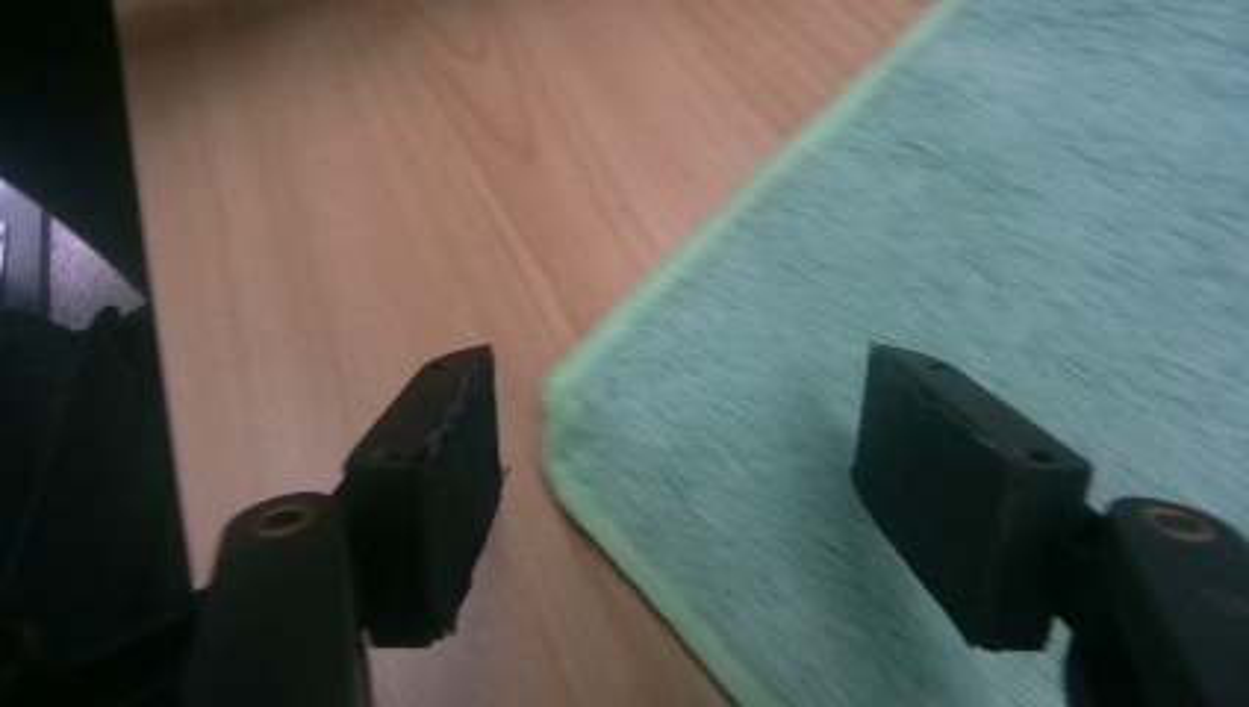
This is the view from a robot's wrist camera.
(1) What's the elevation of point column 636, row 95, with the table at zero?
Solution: 0.0 inches.
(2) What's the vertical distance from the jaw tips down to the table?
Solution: 0.6 inches.
